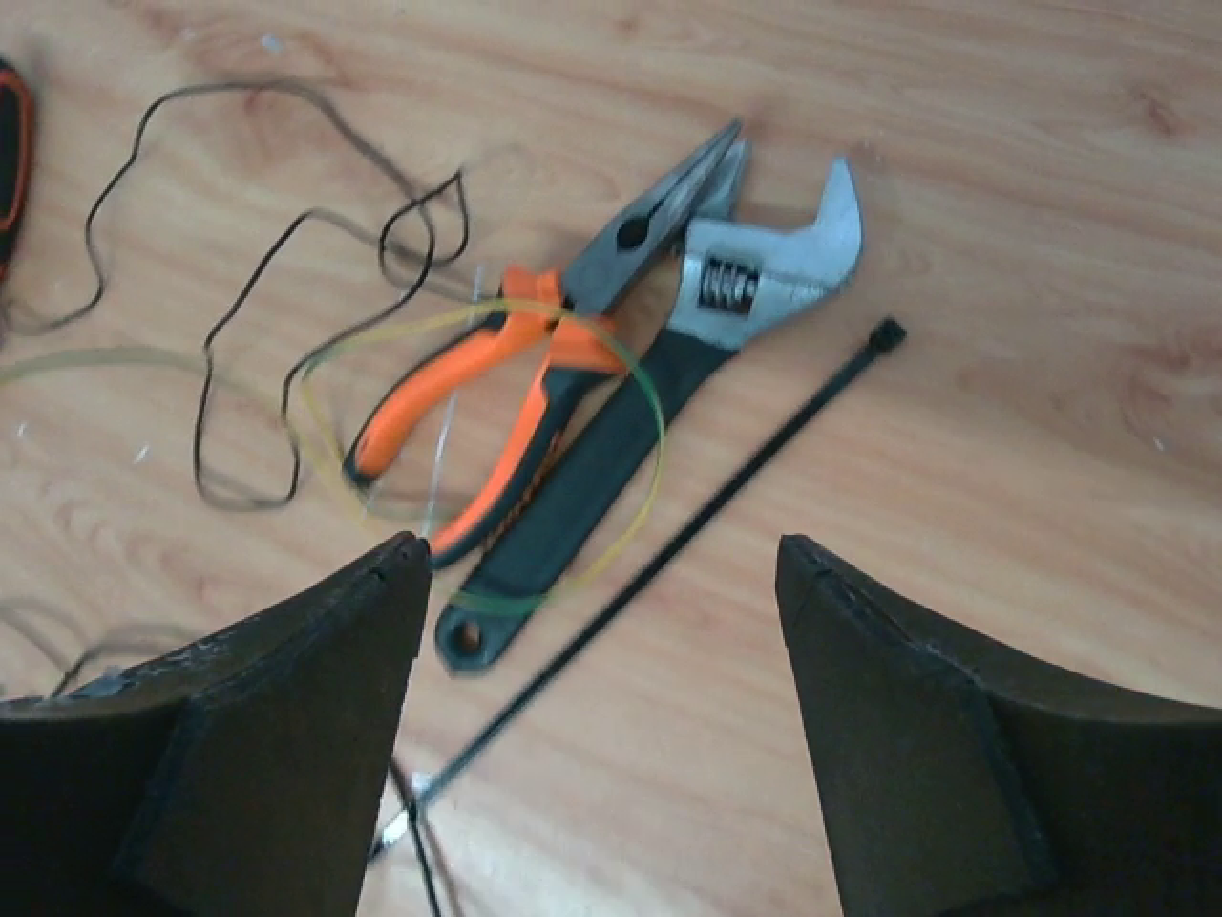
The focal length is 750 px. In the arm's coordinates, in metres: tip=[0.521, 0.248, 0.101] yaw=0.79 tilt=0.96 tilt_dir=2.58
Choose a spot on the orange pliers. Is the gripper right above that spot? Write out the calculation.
Orange pliers: pixel (646, 228)
Spot straight below the gripper: (661, 533)
Offset right in the image ≈ 0.000 m
Offset up in the image ≈ 0.086 m
Image right, in the arm's axes = (cos(yaw), sin(yaw)) = (cos(0.79), sin(0.79)) = (0.704, 0.710)
Image up, in the arm's axes = (-sin(yaw), cos(yaw)) = (-0.710, 0.704)
Move = offset right * image right + offset up * image up = 0.000 * (0.704, 0.710) + 0.086 * (-0.710, 0.704) = (-0.061, 0.061) m
Target = tip + move = (0.521, 0.248) + (-0.061, 0.061) = (0.460, 0.309) m
Length of the move = sqrt((-0.061)^2 + 0.061^2) = 0.086 m
Lined up (within 0.02 m)? 0.086 >= 0.02, so no
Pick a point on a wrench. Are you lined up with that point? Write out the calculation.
Wrench: pixel (749, 277)
Spot straight below the gripper: (661, 533)
Offset right in the image ≈ 0.029 m
Offset up in the image ≈ 0.072 m
Image right, in the arm's axes = (cos(yaw), sin(yaw)) = (cos(0.79), sin(0.79)) = (0.704, 0.710)
Image up, in the arm's axes = (-sin(yaw), cos(yaw)) = (-0.710, 0.704)
Move = offset right * image right + offset up * image up = 0.029 * (0.704, 0.710) + 0.072 * (-0.710, 0.704) = (-0.031, 0.071) m
Target = tip + move = (0.521, 0.248) + (-0.031, 0.071) = (0.490, 0.319) m
Length of the move = sqrt((-0.031)^2 + 0.071^2) = 0.077 m
Lined up (within 0.02 m)? 0.077 >= 0.02, so no
